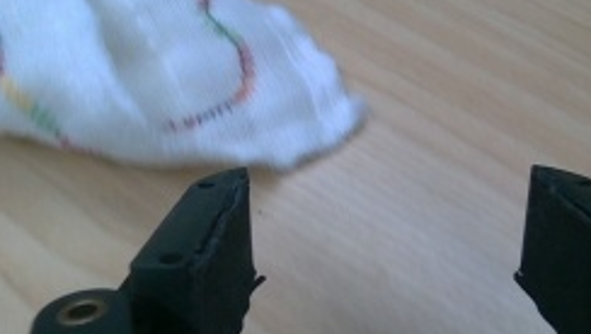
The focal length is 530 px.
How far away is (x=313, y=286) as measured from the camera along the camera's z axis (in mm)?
149

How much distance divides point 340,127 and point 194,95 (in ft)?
0.167

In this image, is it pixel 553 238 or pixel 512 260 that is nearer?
pixel 553 238

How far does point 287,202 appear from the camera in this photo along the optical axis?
0.163 m

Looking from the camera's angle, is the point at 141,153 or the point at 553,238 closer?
the point at 553,238

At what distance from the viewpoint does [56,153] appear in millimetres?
175

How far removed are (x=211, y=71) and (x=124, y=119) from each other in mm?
34

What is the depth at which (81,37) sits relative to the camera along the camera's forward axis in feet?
0.619

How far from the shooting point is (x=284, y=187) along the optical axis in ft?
0.544

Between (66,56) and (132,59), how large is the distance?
2.1cm

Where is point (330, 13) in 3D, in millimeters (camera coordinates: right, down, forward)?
(14, -60, 203)

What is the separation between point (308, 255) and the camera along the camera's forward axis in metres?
0.154

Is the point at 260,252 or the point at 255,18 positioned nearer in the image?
the point at 260,252

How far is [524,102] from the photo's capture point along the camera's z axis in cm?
17.8

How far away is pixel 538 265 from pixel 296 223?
0.081 m

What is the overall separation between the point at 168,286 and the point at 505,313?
10.7 centimetres

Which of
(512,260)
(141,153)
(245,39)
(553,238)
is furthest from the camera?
(245,39)

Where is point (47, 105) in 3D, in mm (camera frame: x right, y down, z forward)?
(-82, -21, 183)

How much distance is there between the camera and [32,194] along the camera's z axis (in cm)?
16.8

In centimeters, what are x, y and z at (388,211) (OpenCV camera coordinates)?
(2.9, 1.4, 16.0)

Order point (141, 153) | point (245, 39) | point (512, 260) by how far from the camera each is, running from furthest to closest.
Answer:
point (245, 39)
point (141, 153)
point (512, 260)

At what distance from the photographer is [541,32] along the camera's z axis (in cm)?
19.4

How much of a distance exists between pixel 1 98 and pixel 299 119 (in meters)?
0.099
